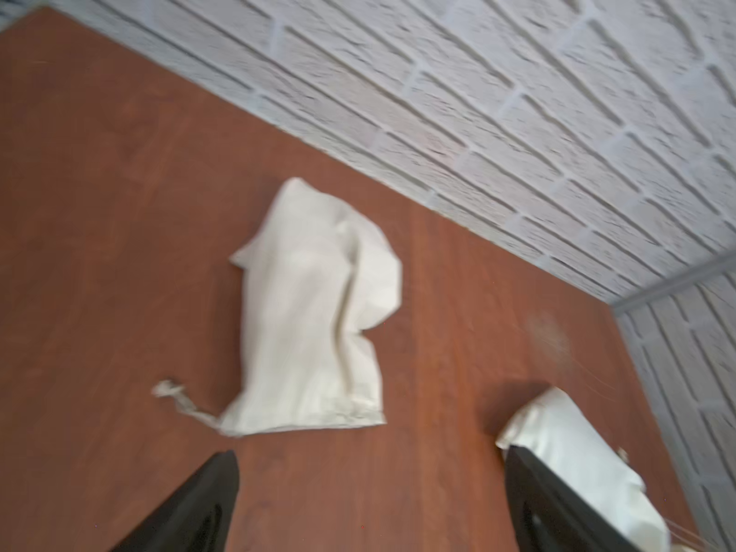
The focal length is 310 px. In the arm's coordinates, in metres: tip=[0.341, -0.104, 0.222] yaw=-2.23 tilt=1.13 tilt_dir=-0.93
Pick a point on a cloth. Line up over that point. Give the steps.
Cloth: pixel (550, 428)
Where the gripper would land: (245, 488)
Offset right in the image ≈ 0.318 m
Offset up in the image ≈ 0.058 m
Image right, in the arm's axes = (cos(yaw), sin(yaw)) = (cos(-2.23), sin(-2.23)) = (-0.612, -0.790)
Image up, in the arm's axes = (-sin(yaw), cos(yaw)) = (0.790, -0.612)
Move = offset right × image right + offset up × image up = 0.318 × (-0.612, -0.790) + 0.058 × (0.790, -0.612) = (-0.149, -0.287) m
Goal = tip + move = (0.341, -0.104) + (-0.149, -0.287) = (0.192, -0.391) m
Length of the move = √((-0.149)² + (-0.287)²) = 0.323 m
Lined up to begin with (within 0.02 m)? 0.323 ≥ 0.02, so no
